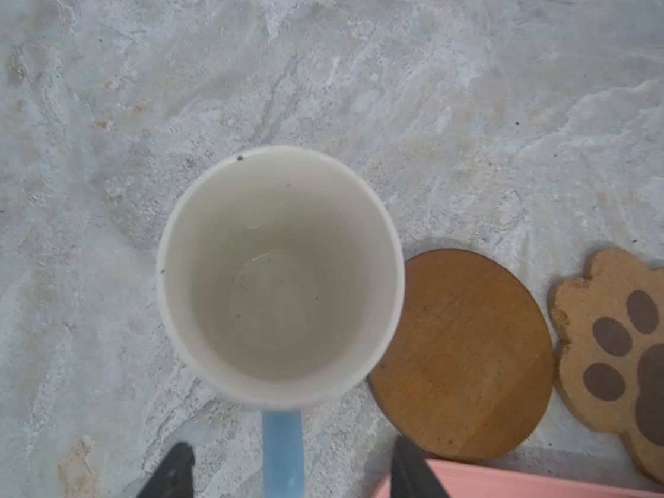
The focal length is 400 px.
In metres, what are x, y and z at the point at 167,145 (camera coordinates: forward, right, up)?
(0.249, -0.109, 0.064)

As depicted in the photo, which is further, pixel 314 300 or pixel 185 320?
pixel 314 300

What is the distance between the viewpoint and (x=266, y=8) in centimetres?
28.6

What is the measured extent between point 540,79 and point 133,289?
0.31 metres

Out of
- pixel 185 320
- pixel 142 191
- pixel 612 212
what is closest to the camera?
pixel 185 320

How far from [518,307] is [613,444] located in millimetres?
89

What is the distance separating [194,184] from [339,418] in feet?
0.51

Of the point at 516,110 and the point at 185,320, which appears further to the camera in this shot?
the point at 516,110

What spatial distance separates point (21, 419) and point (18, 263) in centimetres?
8.2

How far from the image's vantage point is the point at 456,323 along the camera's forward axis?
24.3 centimetres

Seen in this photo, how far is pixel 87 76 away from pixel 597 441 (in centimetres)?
38.2

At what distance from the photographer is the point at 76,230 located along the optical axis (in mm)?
227

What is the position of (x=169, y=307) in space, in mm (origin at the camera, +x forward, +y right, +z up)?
(124, -53, -18)

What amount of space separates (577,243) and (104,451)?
310 mm

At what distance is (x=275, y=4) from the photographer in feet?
0.94

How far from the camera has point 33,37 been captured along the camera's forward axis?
0.25 meters

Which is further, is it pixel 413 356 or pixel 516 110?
pixel 516 110

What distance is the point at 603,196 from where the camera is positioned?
294 mm

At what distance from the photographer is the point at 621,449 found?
0.26 meters

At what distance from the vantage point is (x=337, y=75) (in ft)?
0.93

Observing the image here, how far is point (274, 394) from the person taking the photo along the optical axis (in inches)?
5.04

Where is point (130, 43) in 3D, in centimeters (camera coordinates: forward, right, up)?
(26.1, -14.2, 13.5)

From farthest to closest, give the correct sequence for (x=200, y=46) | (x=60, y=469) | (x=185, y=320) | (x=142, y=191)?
(x=200, y=46)
(x=142, y=191)
(x=60, y=469)
(x=185, y=320)
